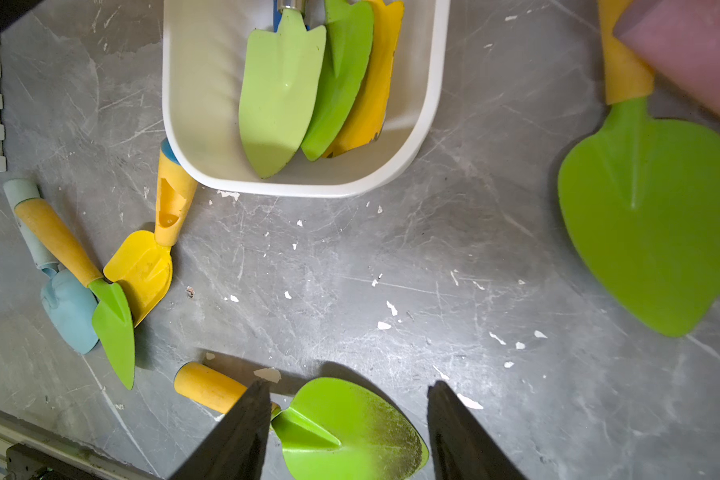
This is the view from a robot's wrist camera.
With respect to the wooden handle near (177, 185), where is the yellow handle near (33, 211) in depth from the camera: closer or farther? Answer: farther
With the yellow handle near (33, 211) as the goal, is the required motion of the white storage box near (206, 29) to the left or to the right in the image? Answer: left
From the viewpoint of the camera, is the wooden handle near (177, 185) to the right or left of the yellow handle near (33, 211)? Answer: right
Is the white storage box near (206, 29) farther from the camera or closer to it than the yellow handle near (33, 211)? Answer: closer
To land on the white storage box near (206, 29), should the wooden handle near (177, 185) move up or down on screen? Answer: up
